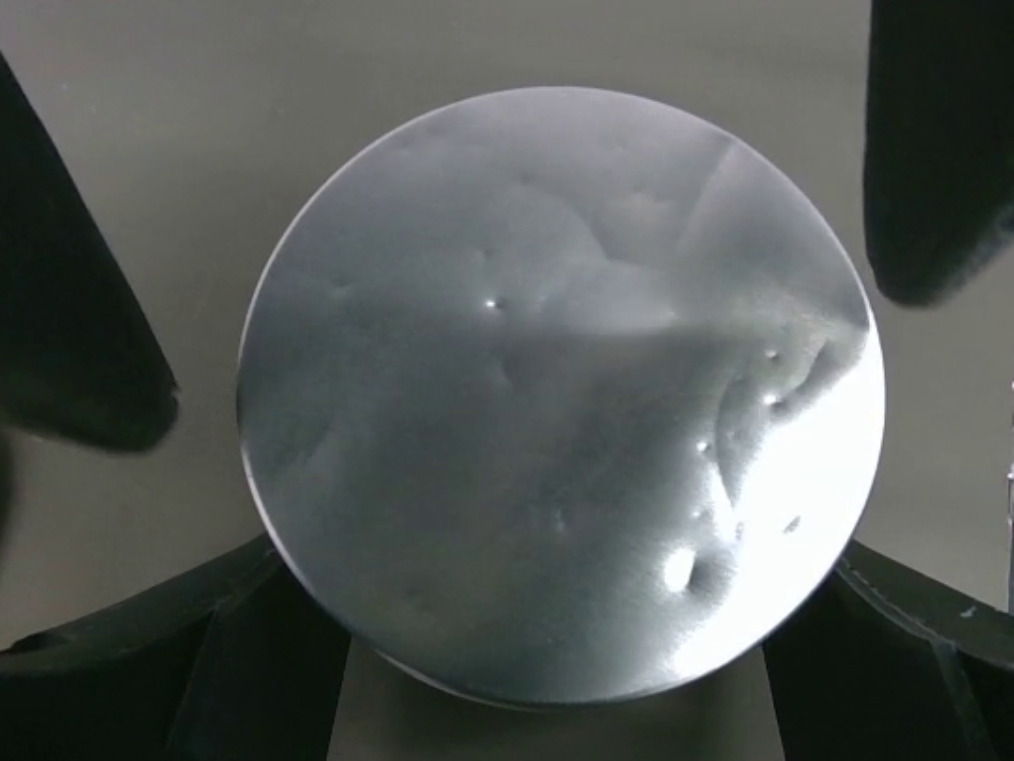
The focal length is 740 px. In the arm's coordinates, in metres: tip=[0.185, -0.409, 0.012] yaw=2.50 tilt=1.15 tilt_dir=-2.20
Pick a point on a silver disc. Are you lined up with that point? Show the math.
Silver disc: at (562, 380)
Where the gripper would land if lowered vertically: (553, 505)
Offset right in the image ≈ 0.004 m
Offset up in the image ≈ 0.007 m
Image right, in the arm's axes = (cos(yaw), sin(yaw)) = (cos(2.50), sin(2.50)) = (-0.801, 0.598)
Image up, in the arm's axes = (-sin(yaw), cos(yaw)) = (-0.598, -0.801)
Move = offset right × image right + offset up × image up = 0.004 × (-0.801, 0.598) + 0.007 × (-0.598, -0.801) = (-0.007, -0.003) m
Goal = tip + move = (0.185, -0.409) + (-0.007, -0.003) = (0.178, -0.412) m
Distance to move = √((-0.007)² + (-0.003)²) = 0.008 m
Lined up (within 0.02 m)? 0.008 < 0.02, so yes
